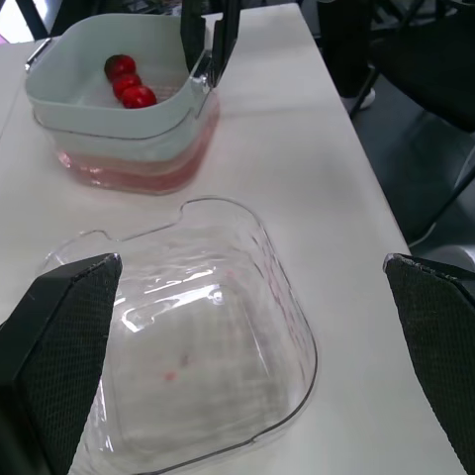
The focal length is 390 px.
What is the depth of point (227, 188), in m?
0.365
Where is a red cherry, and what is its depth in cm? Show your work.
Position in the image: (139, 96)
Edges: (121, 99), (153, 94)
Span in the image = √((153 − 121)² + (99 − 94)²) = 32 px
Physical span ≈ 3.2 cm
Distance from the camera = focal length × physical span ÷ span in the image = 390 × 3.2 ÷ 32 = 39.0 cm
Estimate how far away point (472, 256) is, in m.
0.411
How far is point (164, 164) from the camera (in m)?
0.329
